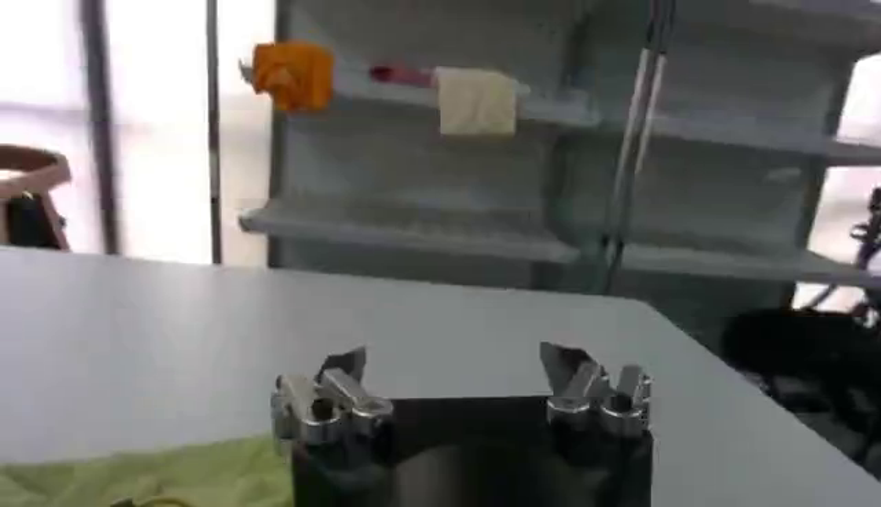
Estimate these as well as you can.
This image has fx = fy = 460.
**Verify: width of the orange cloth near (292,64) > 28cm?**
No.

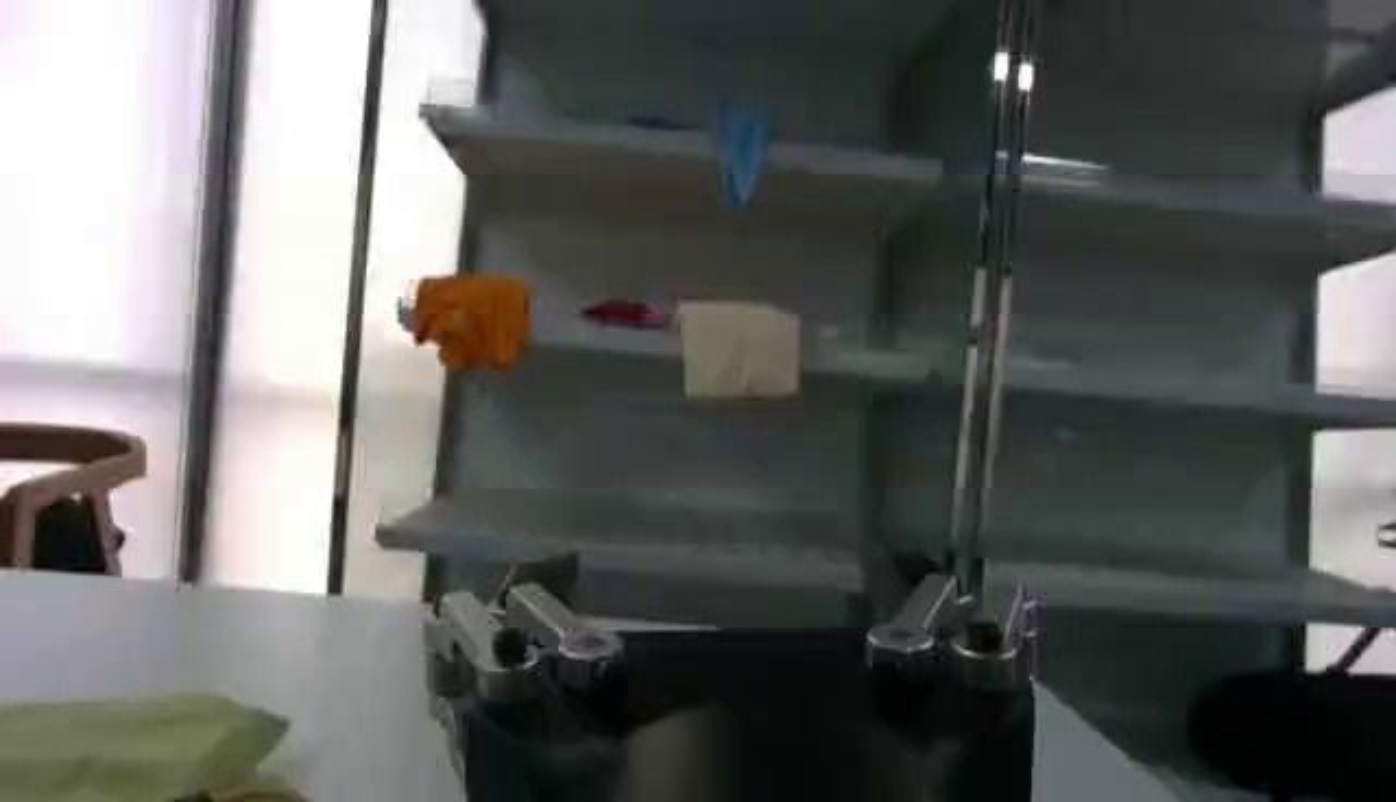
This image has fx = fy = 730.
**Verify: width of the cream cloth near (738,334) > 40cm?**
No.

